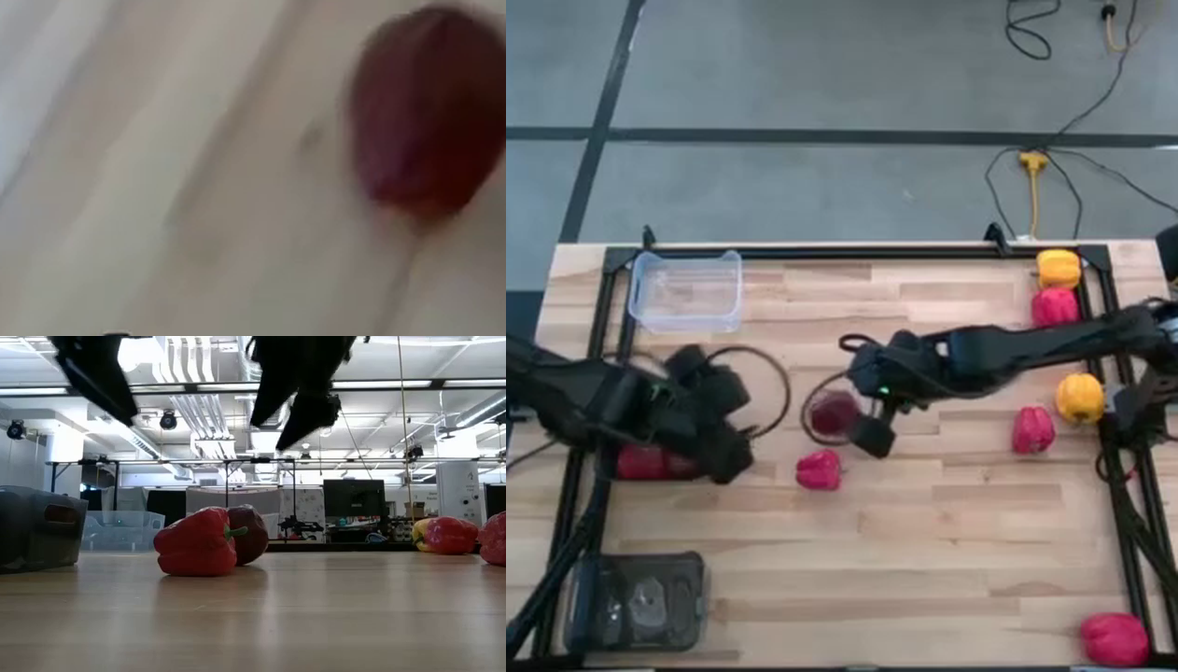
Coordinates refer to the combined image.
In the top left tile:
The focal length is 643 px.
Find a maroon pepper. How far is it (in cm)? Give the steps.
Pixel: (435, 107)
Opposite edges: (382, 204), (475, 18)
Size in the image = sqrt((475 - 382)^2 + (204 - 18)^2) = 208 px
Actual size ≈ 8.1 cm
Depth = focal length * actual size / size in the image = 643 * 8.1 / 208 = 25.0 cm
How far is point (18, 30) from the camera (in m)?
0.377
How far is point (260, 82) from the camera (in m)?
0.338
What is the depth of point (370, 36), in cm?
33.5
